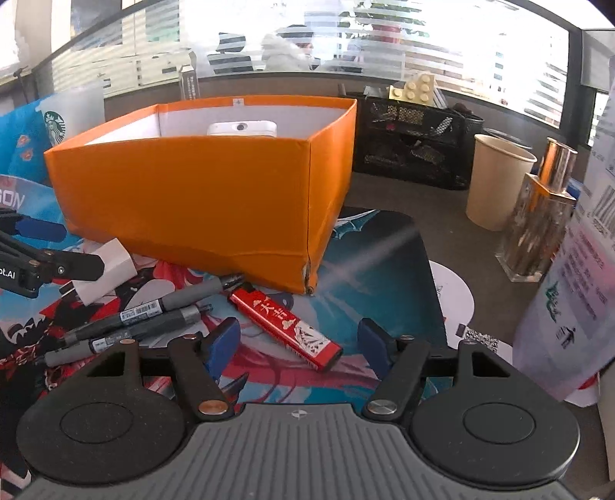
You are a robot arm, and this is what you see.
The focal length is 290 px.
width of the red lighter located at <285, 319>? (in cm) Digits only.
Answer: 1.8
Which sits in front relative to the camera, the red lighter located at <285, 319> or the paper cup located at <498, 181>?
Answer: red lighter
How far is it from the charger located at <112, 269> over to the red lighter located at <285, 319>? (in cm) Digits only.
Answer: 13.8
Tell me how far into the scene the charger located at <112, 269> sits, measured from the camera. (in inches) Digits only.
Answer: 7.3
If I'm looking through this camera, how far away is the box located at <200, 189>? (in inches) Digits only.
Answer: 6.3
